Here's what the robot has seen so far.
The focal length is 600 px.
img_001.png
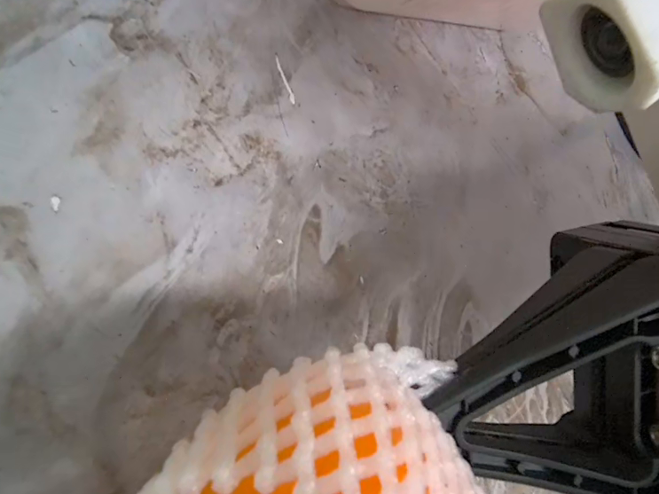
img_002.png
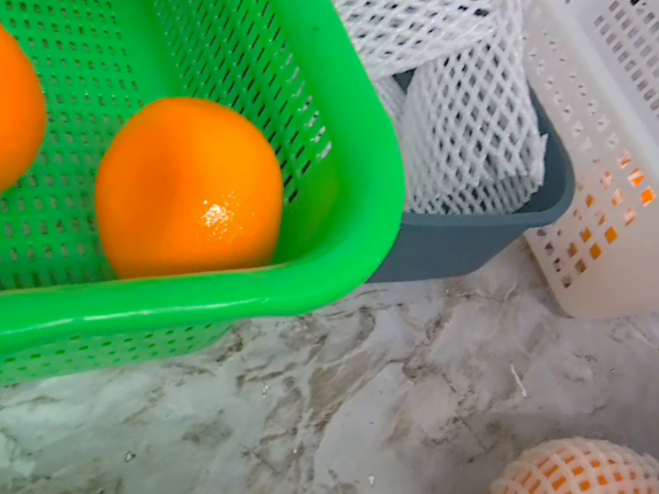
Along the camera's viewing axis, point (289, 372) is 0.259 m out.
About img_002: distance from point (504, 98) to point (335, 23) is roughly 0.109 m
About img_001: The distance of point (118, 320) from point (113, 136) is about 0.050 m.
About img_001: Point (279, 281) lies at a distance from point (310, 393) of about 0.082 m.
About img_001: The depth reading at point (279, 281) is 0.196 m.
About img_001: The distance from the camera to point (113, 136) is 0.171 m.
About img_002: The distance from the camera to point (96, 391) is 0.220 m.
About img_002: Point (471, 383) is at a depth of 0.297 m.
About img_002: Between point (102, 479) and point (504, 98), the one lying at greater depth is point (504, 98).
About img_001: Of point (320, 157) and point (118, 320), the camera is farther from point (320, 157).
